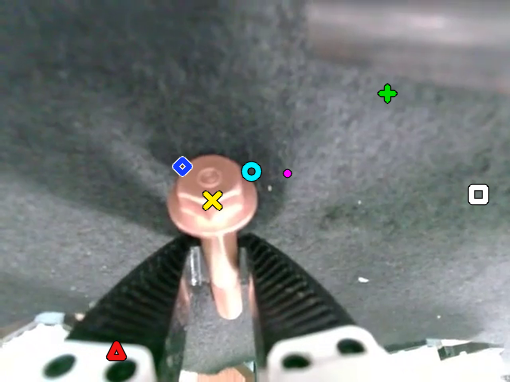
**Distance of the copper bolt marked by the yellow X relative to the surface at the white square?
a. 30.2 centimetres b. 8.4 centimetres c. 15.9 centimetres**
b. 8.4 centimetres

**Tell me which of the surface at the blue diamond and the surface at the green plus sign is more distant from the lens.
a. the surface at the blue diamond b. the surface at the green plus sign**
a. the surface at the blue diamond

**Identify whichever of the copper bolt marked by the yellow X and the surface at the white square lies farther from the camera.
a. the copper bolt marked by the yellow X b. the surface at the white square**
b. the surface at the white square

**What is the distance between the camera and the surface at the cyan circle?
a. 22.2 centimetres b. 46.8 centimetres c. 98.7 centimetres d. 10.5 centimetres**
d. 10.5 centimetres

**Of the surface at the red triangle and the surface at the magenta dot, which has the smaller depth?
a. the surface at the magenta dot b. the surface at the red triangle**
b. the surface at the red triangle

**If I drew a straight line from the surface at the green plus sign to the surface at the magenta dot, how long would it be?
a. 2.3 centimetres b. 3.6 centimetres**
b. 3.6 centimetres

